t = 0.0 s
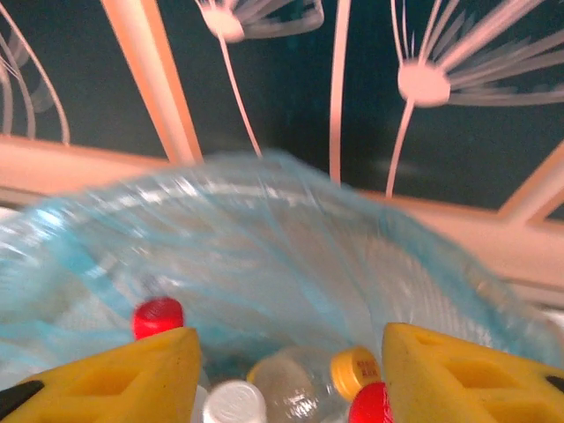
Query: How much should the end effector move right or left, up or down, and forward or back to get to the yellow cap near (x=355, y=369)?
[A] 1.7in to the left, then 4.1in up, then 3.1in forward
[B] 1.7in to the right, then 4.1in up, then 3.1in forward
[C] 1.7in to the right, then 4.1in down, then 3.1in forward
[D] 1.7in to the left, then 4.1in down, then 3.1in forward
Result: [C] 1.7in to the right, then 4.1in down, then 3.1in forward
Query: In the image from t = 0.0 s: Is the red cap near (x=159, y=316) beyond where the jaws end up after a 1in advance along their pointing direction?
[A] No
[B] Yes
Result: [B] Yes
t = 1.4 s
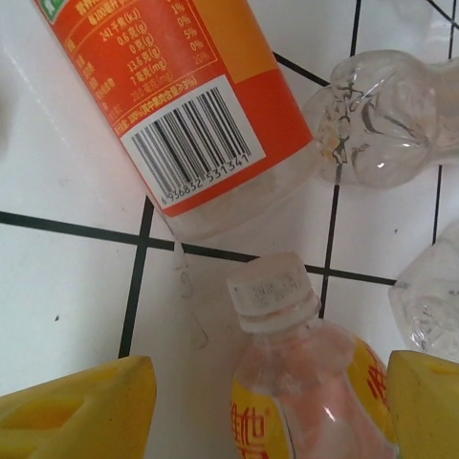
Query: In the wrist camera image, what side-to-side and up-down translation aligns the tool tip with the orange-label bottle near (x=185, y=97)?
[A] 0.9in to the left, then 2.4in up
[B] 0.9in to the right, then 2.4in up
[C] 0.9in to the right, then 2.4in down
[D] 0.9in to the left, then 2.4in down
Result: [A] 0.9in to the left, then 2.4in up
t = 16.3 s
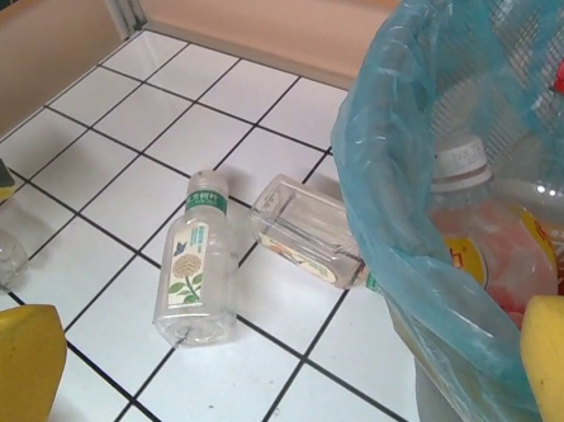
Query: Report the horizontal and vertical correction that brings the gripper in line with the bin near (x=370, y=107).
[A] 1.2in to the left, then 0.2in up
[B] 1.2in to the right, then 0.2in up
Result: [B] 1.2in to the right, then 0.2in up
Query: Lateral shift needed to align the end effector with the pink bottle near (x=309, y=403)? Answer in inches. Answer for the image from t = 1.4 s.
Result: 0.5in to the right
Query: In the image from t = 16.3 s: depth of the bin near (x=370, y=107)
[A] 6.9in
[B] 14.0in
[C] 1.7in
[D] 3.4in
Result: [A] 6.9in
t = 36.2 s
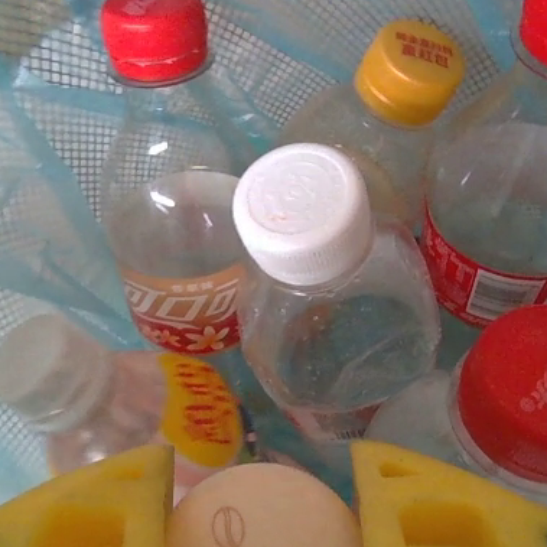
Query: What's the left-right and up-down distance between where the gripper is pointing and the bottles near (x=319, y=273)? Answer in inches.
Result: 0.6in to the right, then 0.4in up
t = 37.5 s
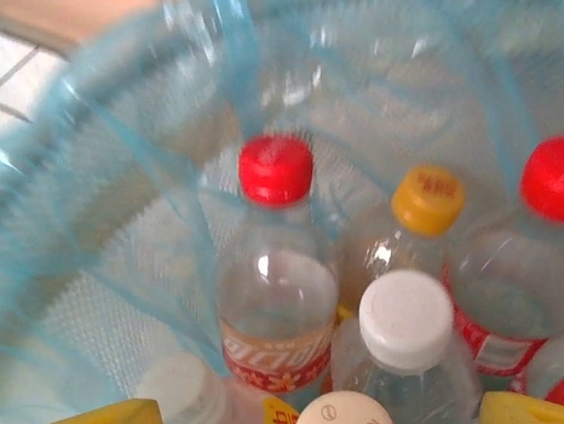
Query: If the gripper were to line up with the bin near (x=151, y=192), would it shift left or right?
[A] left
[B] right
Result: [A] left
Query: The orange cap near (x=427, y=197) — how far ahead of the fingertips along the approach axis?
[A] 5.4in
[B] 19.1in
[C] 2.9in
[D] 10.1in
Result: [A] 5.4in
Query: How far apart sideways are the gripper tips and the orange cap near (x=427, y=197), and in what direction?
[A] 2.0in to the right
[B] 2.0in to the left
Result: [A] 2.0in to the right
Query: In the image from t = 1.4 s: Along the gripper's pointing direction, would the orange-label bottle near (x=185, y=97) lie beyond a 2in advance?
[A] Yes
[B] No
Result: [B] No
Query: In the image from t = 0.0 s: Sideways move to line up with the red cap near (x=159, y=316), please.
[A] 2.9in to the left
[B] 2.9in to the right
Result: [A] 2.9in to the left
